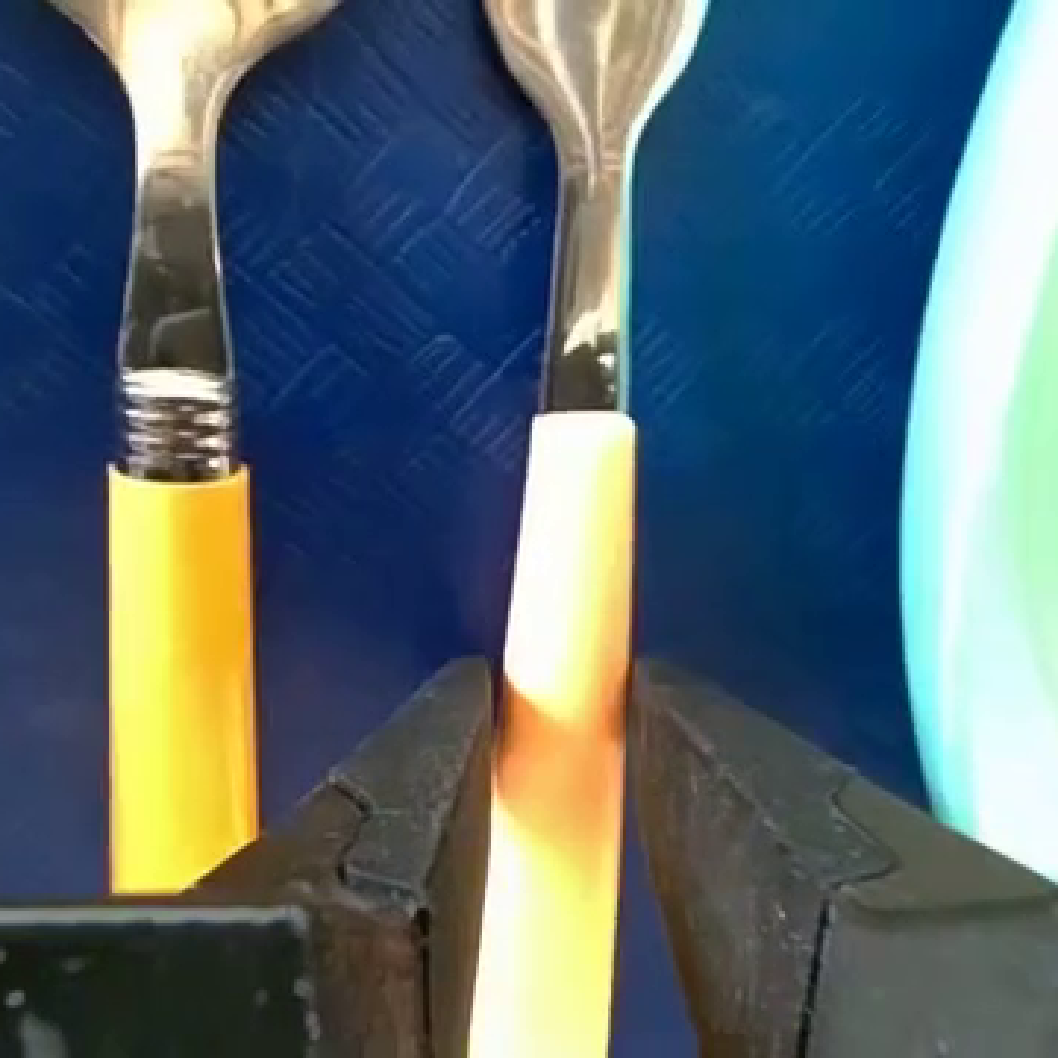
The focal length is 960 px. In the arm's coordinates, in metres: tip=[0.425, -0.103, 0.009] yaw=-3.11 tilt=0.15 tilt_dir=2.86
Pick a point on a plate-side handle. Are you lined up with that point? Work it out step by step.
Plate-side handle: pixel (565, 559)
Spot straight below the gripper: (570, 693)
Gap right in the picture ≈ -0.001 m
Gap up in the picture ≈ 0.016 m
Picture right, in the arm's axes = (cos(yaw), sin(yaw)) = (cos(-3.11), sin(-3.11)) = (-1.000, -0.032)
Picture up, in the arm's axes = (-sin(yaw), cos(yaw)) = (0.032, -1.000)
Move = gap right · picture right + gap up · picture up = -0.001 · (-1.000, -0.032) + 0.016 · (0.032, -1.000) = (0.002, -0.016) m
Target = tip + move = (0.425, -0.103) + (0.002, -0.016) = (0.427, -0.119) m
Distance to move = √(0.002² + (-0.016)²) = 0.016 m
Lined up (within 0.02 m)? 0.016 < 0.02, so yes
